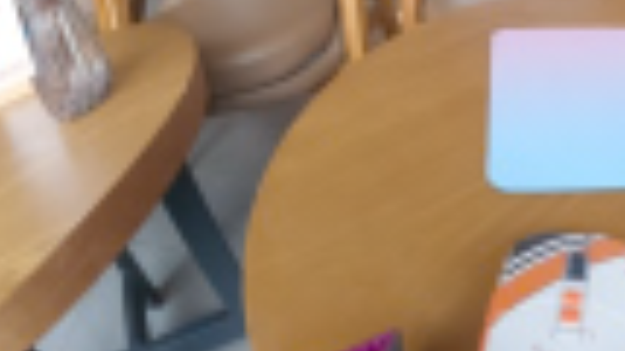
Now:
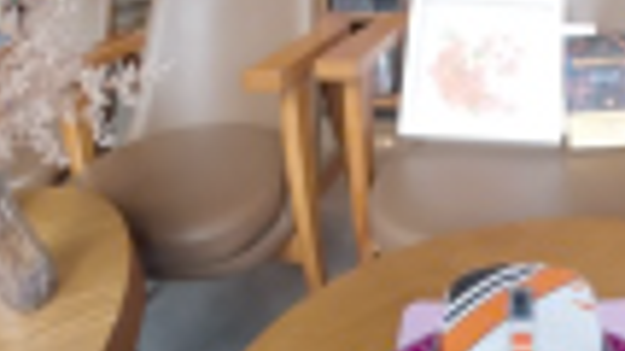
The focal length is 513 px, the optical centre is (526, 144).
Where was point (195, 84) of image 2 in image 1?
out of view
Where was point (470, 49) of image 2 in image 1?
out of view
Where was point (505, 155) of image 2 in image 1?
out of view
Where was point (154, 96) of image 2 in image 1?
out of view
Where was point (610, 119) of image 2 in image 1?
out of view
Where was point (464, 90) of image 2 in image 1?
out of view
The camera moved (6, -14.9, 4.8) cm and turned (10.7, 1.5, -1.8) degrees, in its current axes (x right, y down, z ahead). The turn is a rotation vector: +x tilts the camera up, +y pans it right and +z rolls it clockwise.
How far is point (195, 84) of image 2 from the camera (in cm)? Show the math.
Same point in image 1: out of view, so can't triangulate
Estimated depth: about 94.2 cm
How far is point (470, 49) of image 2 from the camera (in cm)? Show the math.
Same point in image 1: out of view, so can't triangulate
Estimated depth: about 92.2 cm
